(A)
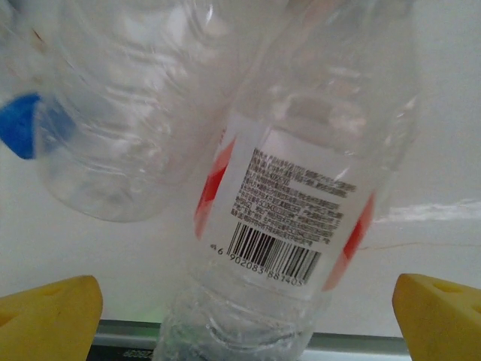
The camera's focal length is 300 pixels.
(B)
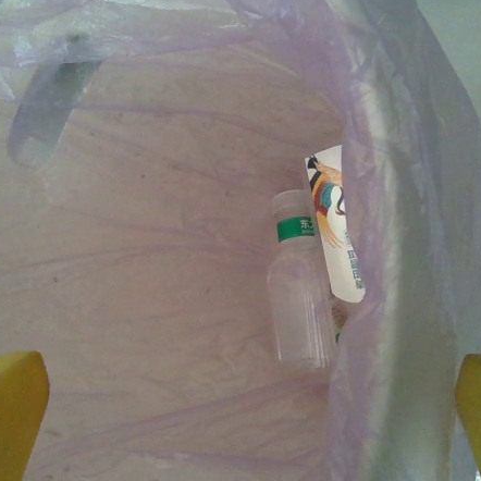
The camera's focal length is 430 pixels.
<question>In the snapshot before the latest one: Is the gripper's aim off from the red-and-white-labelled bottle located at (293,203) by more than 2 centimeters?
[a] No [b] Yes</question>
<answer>b</answer>
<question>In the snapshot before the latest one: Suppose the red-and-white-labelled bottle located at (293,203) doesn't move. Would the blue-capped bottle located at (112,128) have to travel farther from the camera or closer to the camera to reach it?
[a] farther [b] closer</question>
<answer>b</answer>
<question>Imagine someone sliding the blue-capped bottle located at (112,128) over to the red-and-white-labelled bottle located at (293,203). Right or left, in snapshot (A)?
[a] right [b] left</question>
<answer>a</answer>
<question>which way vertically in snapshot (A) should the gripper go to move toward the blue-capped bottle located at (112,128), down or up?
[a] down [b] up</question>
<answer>b</answer>
